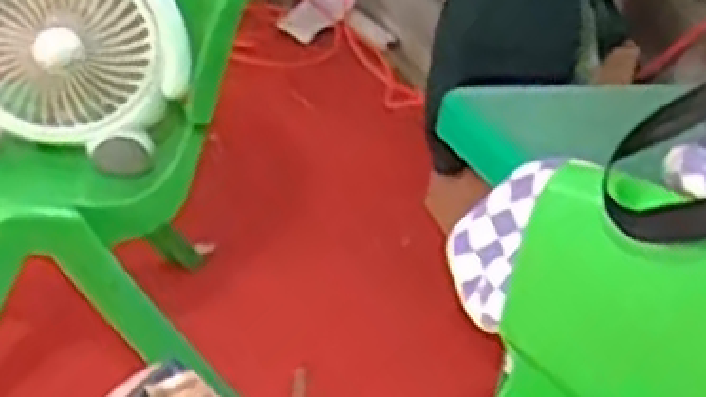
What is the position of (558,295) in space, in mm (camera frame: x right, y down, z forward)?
(140, 66, 799)

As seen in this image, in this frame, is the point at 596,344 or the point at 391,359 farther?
the point at 391,359

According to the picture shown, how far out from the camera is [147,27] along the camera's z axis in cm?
123.6

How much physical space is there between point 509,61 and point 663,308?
2.569 ft

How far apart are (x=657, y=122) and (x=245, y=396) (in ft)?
2.65

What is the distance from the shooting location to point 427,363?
1.33 m

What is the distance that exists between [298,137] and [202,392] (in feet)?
5.78

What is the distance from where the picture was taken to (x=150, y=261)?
5.332 feet

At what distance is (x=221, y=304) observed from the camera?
1.55m

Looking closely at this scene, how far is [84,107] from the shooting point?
1282 mm

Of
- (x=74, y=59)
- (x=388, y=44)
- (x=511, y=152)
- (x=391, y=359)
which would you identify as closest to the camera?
(x=511, y=152)

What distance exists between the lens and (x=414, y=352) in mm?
1343

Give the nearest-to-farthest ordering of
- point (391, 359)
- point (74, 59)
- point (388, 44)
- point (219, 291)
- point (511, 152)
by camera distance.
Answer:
1. point (511, 152)
2. point (74, 59)
3. point (391, 359)
4. point (219, 291)
5. point (388, 44)

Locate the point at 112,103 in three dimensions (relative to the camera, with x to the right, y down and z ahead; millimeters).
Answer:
(-254, -101, 1272)

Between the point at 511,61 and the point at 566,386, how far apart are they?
2.360 feet

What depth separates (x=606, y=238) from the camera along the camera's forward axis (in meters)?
0.75

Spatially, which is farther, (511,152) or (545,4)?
(545,4)

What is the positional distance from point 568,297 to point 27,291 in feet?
2.75

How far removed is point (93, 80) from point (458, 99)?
1.490 feet

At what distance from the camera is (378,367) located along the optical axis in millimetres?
1363

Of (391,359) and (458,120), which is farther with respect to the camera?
(391,359)

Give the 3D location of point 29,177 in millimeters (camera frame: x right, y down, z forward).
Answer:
(-345, -23, 1292)

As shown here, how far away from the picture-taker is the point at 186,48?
1.26m
